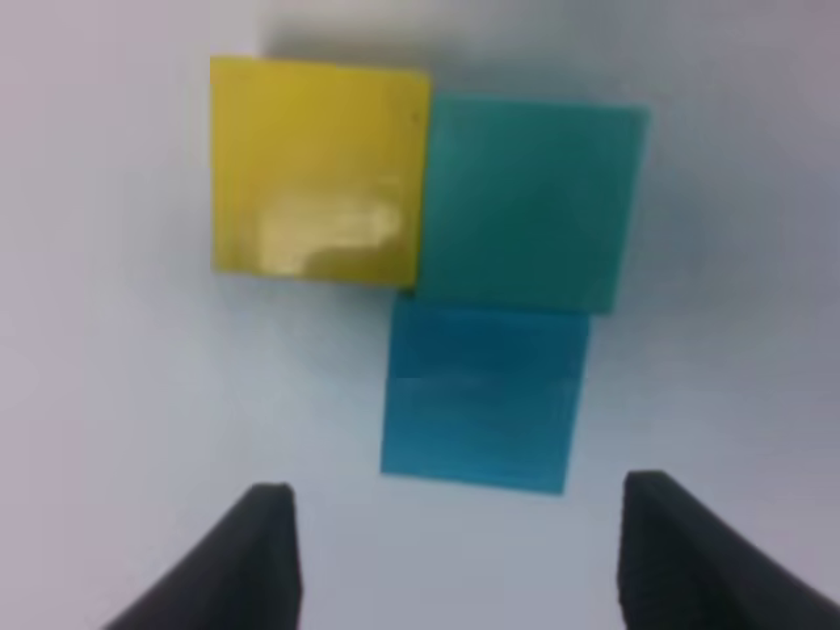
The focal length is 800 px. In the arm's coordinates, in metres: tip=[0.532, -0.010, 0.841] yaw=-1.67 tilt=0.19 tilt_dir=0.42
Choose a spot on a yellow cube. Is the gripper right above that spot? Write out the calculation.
Yellow cube: at (319, 171)
Going straight down, the gripper lands at: (448, 417)
Error right in the image ≈ -0.025 m
Error up in the image ≈ 0.048 m
Image right, in the arm's axes = (cos(yaw), sin(yaw)) = (cos(-1.67), sin(-1.67)) = (-0.099, -0.995)
Image up, in the arm's axes = (-sin(yaw), cos(yaw)) = (0.995, -0.099)
Move = error right * image right + error up * image up = -0.025 * (-0.099, -0.995) + 0.048 * (0.995, -0.099) = (0.050, 0.020) m
New position = tip + move = (0.532, -0.010) + (0.050, 0.020) = (0.582, 0.010) m
Distance to move = sqrt(0.050^2 + 0.020^2) = 0.054 m
Lined up (within 0.02 m)? 0.054 >= 0.02, so no
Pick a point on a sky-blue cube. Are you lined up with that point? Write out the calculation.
Sky-blue cube: at (483, 395)
Going straight down, the gripper lands at: (448, 417)
Error right in the image ≈ 0.007 m
Error up in the image ≈ 0.005 m
Image right, in the arm's axes = (cos(yaw), sin(yaw)) = (cos(-1.67), sin(-1.67)) = (-0.099, -0.995)
Image up, in the arm's axes = (-sin(yaw), cos(yaw)) = (0.995, -0.099)
Move = error right * image right + error up * image up = 0.007 * (-0.099, -0.995) + 0.005 * (0.995, -0.099) = (0.004, -0.007) m
New position = tip + move = (0.532, -0.010) + (0.004, -0.007) = (0.536, -0.017) m
Distance to move = sqrt(0.004^2 + (-0.007)^2) = 0.008 m
Lined up (within 0.02 m)? 0.008 < 0.02, so yes
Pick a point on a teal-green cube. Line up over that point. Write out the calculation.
Teal-green cube: at (529, 204)
Going straight down, the gripper lands at: (448, 417)
Error right in the image ≈ 0.014 m
Error up in the image ≈ 0.043 m
Image right, in the arm's axes = (cos(yaw), sin(yaw)) = (cos(-1.67), sin(-1.67)) = (-0.099, -0.995)
Image up, in the arm's axes = (-sin(yaw), cos(yaw)) = (0.995, -0.099)
Move = error right * image right + error up * image up = 0.014 * (-0.099, -0.995) + 0.043 * (0.995, -0.099) = (0.041, -0.018) m
New position = tip + move = (0.532, -0.010) + (0.041, -0.018) = (0.573, -0.028) m
Distance to move = sqrt(0.041^2 + (-0.018)^2) = 0.045 m
Lined up to begin with (within 0.02 m)? 0.045 >= 0.02, so no
